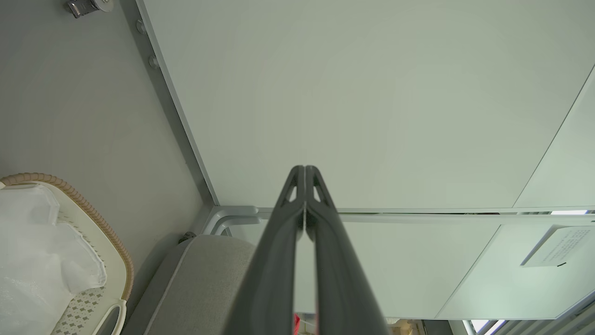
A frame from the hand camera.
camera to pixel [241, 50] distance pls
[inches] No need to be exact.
23 inches
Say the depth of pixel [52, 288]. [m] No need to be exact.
0.36 metres
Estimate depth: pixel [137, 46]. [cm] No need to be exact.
61 centimetres
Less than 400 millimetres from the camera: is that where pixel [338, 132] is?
no
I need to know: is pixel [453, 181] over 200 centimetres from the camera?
no
